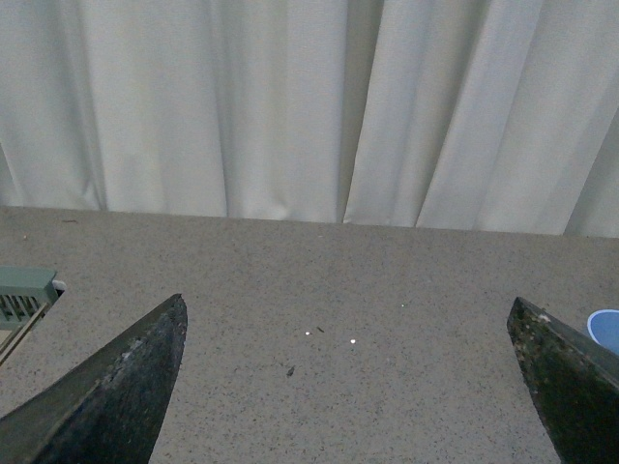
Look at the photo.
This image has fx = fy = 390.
the grey-green ribbed box at x=21, y=295 distance from viewpoint ... 0.479 meters
nearer the camera, the blue cup at x=606, y=332 or the spot at x=67, y=180 ... The blue cup at x=606, y=332
the spot at x=583, y=161 behind the spot at x=289, y=47 (depth) ... 0.086 meters
the grey-green ribbed box at x=21, y=295 → the blue cup at x=606, y=332 length ... 0.656 meters
the spot at x=583, y=161 to the spot at x=431, y=414 straight line ... 0.484 meters
